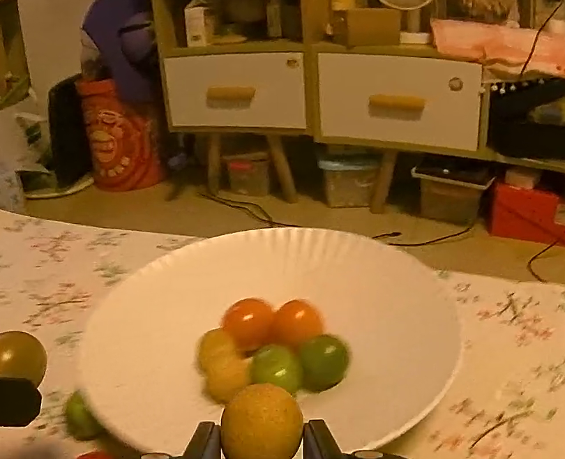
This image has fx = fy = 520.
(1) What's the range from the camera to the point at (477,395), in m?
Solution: 0.264 m
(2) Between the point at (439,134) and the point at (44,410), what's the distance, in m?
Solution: 1.005 m
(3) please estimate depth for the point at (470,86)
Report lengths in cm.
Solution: 102.1 cm
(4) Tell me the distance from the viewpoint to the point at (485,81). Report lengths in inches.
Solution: 39.5 in
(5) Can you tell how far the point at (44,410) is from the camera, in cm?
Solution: 27.2 cm
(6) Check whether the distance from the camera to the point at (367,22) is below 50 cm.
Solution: No
